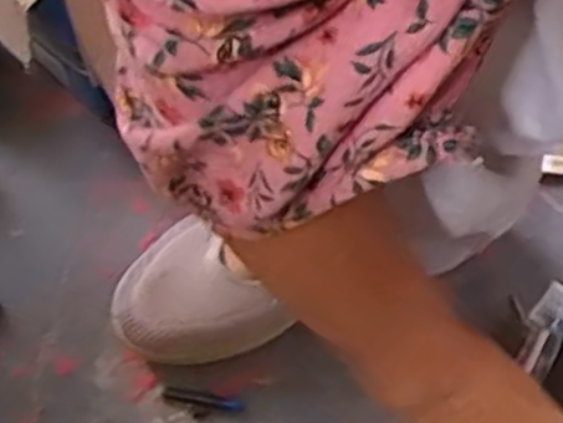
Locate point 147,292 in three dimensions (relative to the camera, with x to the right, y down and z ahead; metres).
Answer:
(-0.078, 0.047, 0.512)

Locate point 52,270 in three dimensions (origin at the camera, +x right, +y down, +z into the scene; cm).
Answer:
(-14.5, 3.7, 56.2)

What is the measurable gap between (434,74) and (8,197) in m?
0.425

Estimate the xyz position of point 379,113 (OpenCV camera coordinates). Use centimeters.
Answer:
(2.6, -2.6, 23.4)

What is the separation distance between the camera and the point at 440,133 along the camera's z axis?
0.248 meters

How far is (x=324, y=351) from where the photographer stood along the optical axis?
1.740 ft

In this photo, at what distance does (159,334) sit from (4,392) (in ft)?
0.327

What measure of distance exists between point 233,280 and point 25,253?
150 mm

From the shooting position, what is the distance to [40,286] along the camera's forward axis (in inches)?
21.86

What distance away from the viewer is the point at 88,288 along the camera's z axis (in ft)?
1.819

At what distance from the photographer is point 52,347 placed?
0.536 m

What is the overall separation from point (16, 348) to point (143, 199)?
0.122m

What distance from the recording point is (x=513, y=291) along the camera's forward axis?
562mm

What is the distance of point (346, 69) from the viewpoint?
225mm

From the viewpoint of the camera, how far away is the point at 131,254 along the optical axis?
0.566 meters

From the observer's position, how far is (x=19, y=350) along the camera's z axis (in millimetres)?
535

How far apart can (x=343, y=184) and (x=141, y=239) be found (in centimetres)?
32.3

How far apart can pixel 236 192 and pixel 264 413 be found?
27.2 cm
